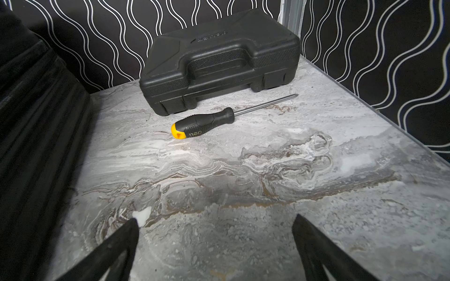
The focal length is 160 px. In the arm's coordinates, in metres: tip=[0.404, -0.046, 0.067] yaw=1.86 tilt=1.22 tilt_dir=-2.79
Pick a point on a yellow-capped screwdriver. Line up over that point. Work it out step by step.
Yellow-capped screwdriver: at (202, 122)
Spot straight below the gripper: (231, 248)
Gap right in the picture ≈ -0.032 m
Gap up in the picture ≈ 0.133 m
Picture right, in the arm's axes = (cos(yaw), sin(yaw)) = (cos(1.86), sin(1.86)) = (-0.285, 0.958)
Picture up, in the arm's axes = (-sin(yaw), cos(yaw)) = (-0.958, -0.285)
Move = gap right · picture right + gap up · picture up = -0.032 · (-0.285, 0.958) + 0.133 · (-0.958, -0.285) = (-0.118, -0.069) m
Target = tip + move = (0.404, -0.046) + (-0.118, -0.069) = (0.286, -0.115) m
Distance to move = √((-0.118)² + (-0.069)²) = 0.137 m
Already lined up (within 0.02 m)? 0.137 ≥ 0.02, so no
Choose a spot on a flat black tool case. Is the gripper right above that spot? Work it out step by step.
Flat black tool case: at (219, 61)
Spot straight below the gripper: (231, 248)
Gap right in the picture ≈ -0.005 m
Gap up in the picture ≈ 0.225 m
Picture right, in the arm's axes = (cos(yaw), sin(yaw)) = (cos(1.86), sin(1.86)) = (-0.285, 0.958)
Picture up, in the arm's axes = (-sin(yaw), cos(yaw)) = (-0.958, -0.285)
Move = gap right · picture right + gap up · picture up = -0.005 · (-0.285, 0.958) + 0.225 · (-0.958, -0.285) = (-0.214, -0.069) m
Target = tip + move = (0.404, -0.046) + (-0.214, -0.069) = (0.190, -0.115) m
Distance to move = √((-0.214)² + (-0.069)²) = 0.225 m
Lined up (within 0.02 m)? 0.225 ≥ 0.02, so no
